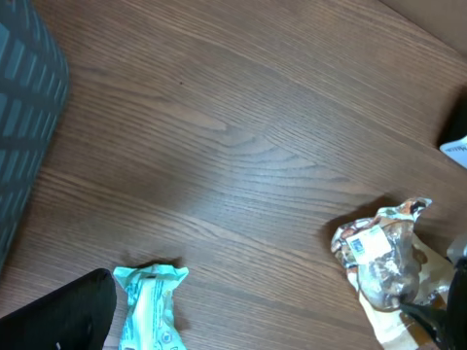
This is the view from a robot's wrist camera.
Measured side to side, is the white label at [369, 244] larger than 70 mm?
No.
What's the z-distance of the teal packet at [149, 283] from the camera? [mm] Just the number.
340
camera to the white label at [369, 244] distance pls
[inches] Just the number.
16.7
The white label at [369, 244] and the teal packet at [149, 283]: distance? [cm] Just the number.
27.6
